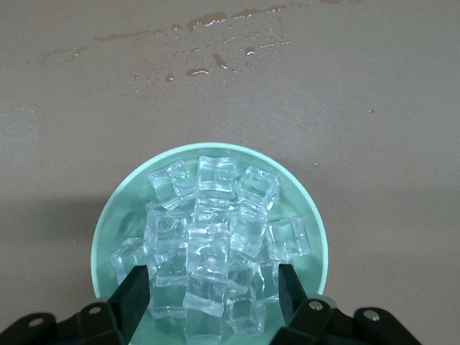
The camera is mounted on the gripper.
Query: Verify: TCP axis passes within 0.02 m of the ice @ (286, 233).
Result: no
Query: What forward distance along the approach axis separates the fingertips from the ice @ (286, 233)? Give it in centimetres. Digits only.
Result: 1.3
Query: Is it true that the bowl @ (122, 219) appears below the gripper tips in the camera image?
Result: no
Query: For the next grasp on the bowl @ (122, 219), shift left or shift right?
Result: left
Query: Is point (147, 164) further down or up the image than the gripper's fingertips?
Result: up
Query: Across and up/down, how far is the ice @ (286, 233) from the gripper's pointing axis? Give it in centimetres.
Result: right: 4.5 and up: 2.1
